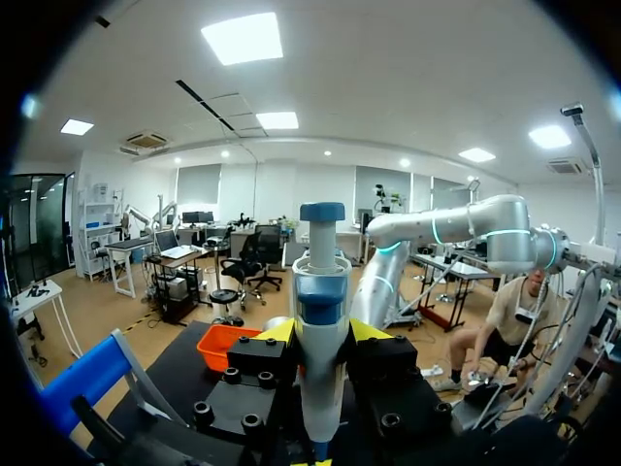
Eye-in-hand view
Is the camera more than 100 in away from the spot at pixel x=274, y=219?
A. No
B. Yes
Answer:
B.
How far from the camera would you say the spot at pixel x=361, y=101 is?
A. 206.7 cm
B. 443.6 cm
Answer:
A.
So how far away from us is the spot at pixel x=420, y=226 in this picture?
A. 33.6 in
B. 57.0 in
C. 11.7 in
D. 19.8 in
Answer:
D.
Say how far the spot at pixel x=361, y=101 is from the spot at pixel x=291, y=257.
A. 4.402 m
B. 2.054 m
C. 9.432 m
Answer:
B.
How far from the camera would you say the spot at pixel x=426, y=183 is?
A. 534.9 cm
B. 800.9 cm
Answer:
A.
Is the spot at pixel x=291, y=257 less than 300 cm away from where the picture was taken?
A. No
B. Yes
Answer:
B.
